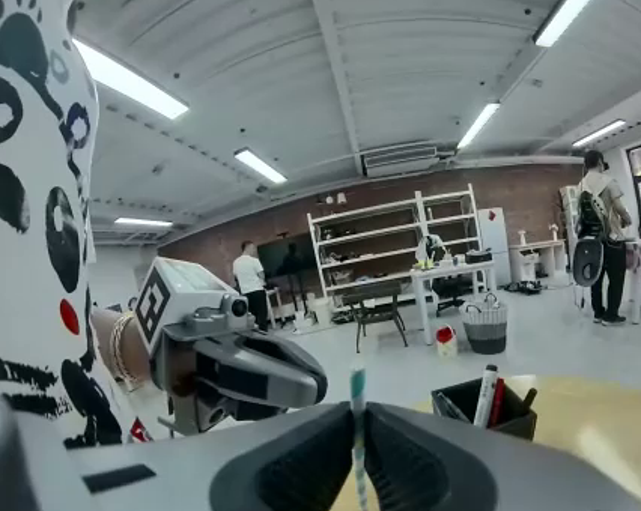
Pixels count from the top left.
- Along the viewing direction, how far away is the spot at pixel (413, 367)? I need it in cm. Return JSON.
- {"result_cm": 178}
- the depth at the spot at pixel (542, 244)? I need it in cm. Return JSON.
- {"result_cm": 333}
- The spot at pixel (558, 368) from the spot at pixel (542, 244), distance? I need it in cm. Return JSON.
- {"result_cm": 376}
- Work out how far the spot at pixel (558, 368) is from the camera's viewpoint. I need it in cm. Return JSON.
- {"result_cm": 99}
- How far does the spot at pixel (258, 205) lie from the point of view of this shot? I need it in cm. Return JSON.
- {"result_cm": 530}
